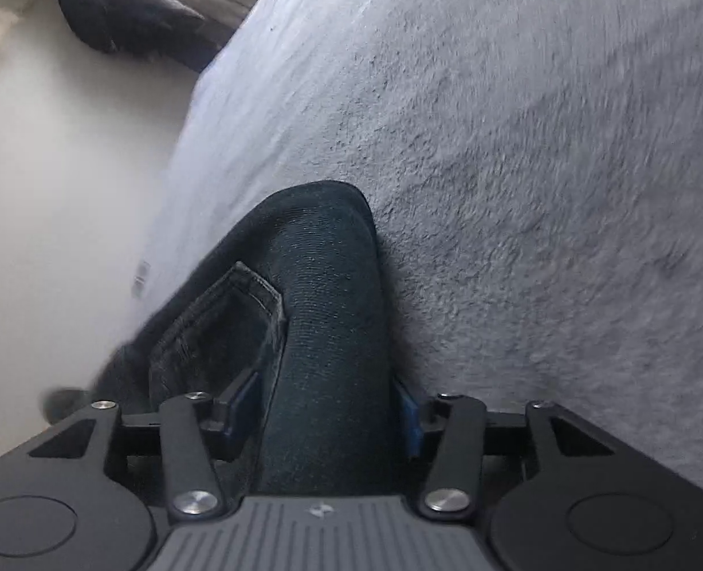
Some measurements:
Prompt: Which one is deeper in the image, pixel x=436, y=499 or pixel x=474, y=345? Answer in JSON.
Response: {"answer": "pixel x=474, y=345"}

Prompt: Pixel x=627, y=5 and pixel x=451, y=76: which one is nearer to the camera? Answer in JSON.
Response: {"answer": "pixel x=627, y=5"}

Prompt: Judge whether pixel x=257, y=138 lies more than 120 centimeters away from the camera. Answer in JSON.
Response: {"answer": false}

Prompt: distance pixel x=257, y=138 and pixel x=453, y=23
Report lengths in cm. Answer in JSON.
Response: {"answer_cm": 34}

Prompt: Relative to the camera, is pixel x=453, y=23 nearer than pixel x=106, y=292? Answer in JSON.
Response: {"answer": true}

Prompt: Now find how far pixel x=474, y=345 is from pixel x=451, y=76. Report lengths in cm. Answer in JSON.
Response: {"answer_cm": 14}

